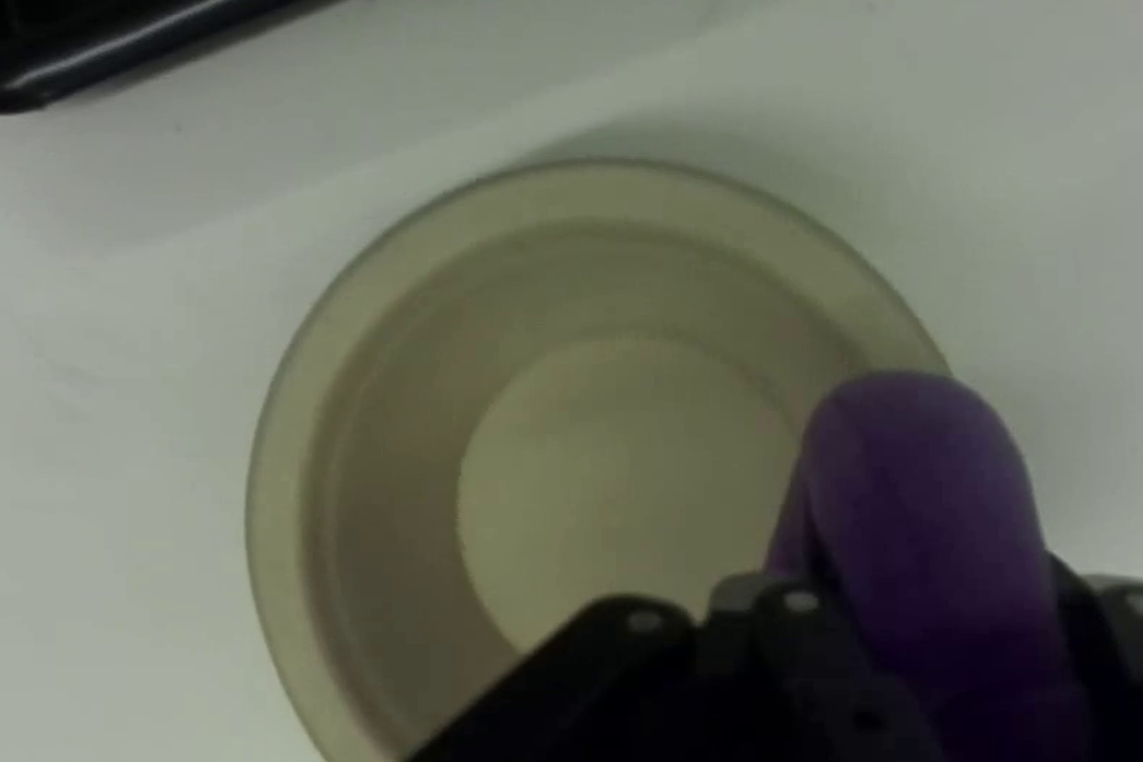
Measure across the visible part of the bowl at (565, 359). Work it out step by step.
Real size ~ 14.4 cm
Opposite edges: (251, 574), (856, 255)
Size in the image = sqrt((856 - 251)**2 + (574 - 255)**2) = 684 px
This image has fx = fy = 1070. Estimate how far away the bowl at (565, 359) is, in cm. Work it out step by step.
Distance from the camera = focal length * real size / size in the image = 1070 * 14.4 / 684 = 22.5 cm
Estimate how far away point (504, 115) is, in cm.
25.2
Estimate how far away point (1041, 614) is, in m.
0.14
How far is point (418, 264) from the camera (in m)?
0.22
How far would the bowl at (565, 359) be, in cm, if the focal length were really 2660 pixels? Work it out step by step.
Distance from the camera = focal length * real size / size in the image = 2660 * 14.4 / 684 = 56.0 cm
